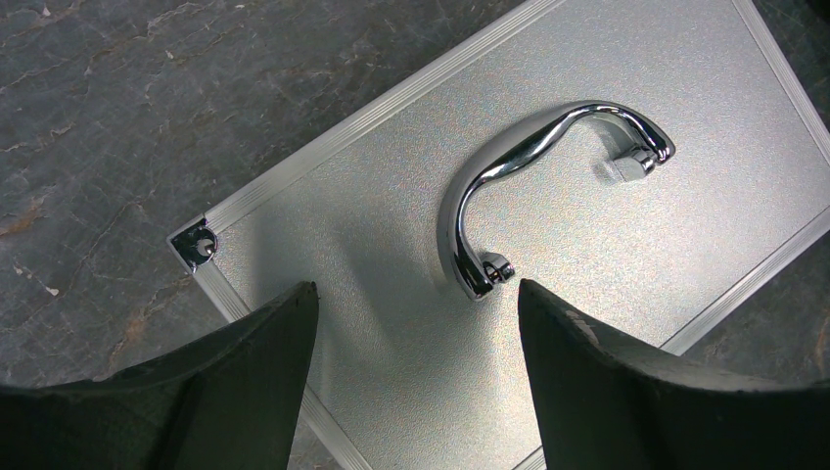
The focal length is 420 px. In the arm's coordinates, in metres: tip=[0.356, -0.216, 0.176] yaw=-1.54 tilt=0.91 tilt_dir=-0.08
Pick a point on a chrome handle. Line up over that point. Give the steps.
Chrome handle: at (485, 271)
Going straight down, the gripper lands at: (413, 287)
Offset right in the image ~ 0.026 m
Offset up in the image ~ 0.006 m
Image right, in the arm's axes = (cos(yaw), sin(yaw)) = (cos(-1.54), sin(-1.54)) = (0.031, -1.000)
Image up, in the arm's axes = (-sin(yaw), cos(yaw)) = (1.000, 0.031)
Move = offset right * image right + offset up * image up = 0.026 * (0.031, -1.000) + 0.006 * (1.000, 0.031) = (0.007, -0.026) m
New position = tip + move = (0.356, -0.216) + (0.007, -0.026) = (0.363, -0.242) m
Length of the move = sqrt(0.007**2 + (-0.026)**2) = 0.027 m
Already lined up (within 0.02 m)? 0.027 >= 0.02, so no
